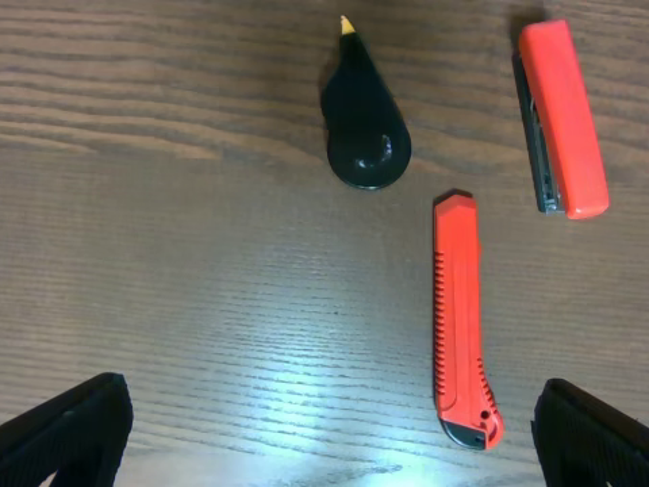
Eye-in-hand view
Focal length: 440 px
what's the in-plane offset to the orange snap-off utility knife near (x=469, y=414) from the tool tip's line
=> To center the orange snap-off utility knife near (x=469, y=414) on the tool axis, the gripper moves 8.1cm to the right and 12.8cm down.
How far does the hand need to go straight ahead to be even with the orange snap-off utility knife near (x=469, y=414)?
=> The fingertips would draw even with the orange snap-off utility knife near (x=469, y=414) after a forward move of 11.3cm.
